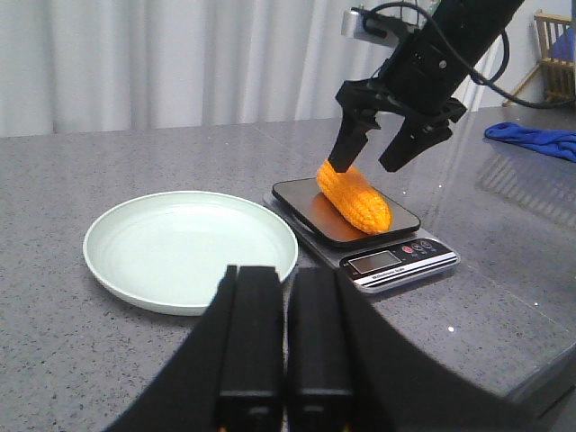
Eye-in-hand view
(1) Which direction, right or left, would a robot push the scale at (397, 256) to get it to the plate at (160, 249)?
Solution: left
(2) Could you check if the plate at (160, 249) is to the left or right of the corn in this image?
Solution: left
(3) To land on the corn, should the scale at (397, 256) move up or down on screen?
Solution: up
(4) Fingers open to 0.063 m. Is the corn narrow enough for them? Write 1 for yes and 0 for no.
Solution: 1
